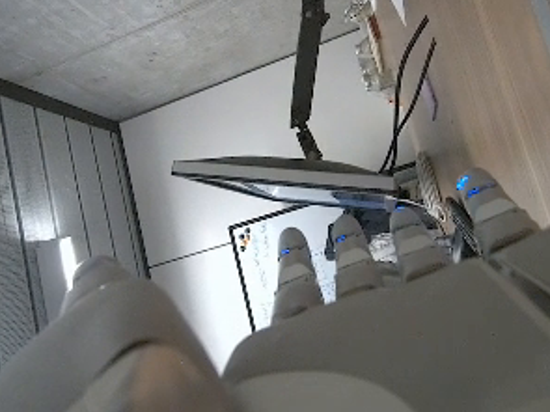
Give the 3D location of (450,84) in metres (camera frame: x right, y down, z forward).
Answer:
(0.236, -0.150, 0.550)

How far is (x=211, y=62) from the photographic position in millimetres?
2205

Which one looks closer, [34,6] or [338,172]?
[338,172]

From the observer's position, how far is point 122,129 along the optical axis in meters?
2.618

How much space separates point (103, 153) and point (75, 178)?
1.020 ft

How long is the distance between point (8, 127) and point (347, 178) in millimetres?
1734

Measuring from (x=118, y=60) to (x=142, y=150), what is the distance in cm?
72.8

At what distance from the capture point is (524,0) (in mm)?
276

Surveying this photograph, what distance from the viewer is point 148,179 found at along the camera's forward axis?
8.410 ft

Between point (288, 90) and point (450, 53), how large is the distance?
193.2 cm

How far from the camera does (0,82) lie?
70.24 inches

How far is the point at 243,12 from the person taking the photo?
1819 mm

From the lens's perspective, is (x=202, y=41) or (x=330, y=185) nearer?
(x=330, y=185)

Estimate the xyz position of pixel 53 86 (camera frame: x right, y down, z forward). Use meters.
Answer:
(-1.069, -0.529, 1.974)

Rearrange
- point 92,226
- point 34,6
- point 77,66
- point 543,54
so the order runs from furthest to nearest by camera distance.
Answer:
point 92,226 > point 77,66 > point 34,6 > point 543,54

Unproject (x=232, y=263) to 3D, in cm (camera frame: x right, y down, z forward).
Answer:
(-25.0, 30.7, 242.0)

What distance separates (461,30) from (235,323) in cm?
215.9

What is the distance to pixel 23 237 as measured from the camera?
1.729 m

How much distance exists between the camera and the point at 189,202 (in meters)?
2.496

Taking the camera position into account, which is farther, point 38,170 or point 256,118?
point 256,118

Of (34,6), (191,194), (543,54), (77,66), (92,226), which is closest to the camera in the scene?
(543,54)

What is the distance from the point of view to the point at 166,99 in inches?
97.68

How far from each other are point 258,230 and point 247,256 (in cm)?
13.9
